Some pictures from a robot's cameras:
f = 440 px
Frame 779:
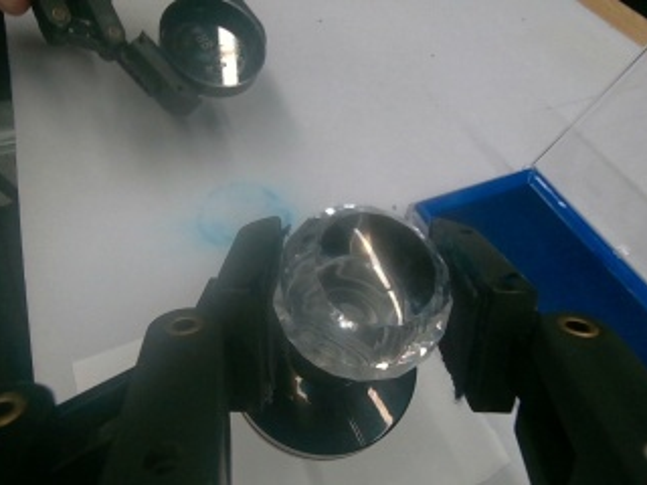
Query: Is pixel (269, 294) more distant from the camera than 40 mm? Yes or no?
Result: Yes
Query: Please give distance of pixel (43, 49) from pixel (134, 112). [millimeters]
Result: 94 mm
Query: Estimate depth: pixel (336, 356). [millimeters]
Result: 83 mm
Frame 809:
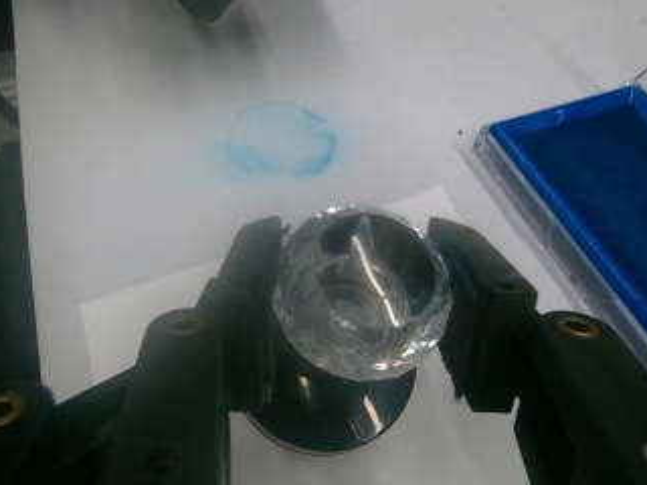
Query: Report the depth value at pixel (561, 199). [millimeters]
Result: 170 mm
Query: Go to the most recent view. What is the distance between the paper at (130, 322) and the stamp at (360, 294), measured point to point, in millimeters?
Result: 98 mm
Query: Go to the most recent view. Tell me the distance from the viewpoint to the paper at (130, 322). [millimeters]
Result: 150 mm
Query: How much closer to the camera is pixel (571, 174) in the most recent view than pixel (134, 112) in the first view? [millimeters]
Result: 91 mm
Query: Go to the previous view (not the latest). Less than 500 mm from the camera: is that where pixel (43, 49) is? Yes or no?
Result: Yes
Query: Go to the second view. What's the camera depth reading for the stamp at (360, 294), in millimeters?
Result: 88 mm
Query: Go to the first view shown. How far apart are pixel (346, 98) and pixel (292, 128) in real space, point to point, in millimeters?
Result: 51 mm
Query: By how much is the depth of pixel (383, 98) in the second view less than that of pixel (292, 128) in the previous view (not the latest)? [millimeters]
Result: 63 mm
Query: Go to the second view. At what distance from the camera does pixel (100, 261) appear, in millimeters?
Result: 160 mm
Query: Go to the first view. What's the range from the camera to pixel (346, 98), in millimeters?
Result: 301 mm
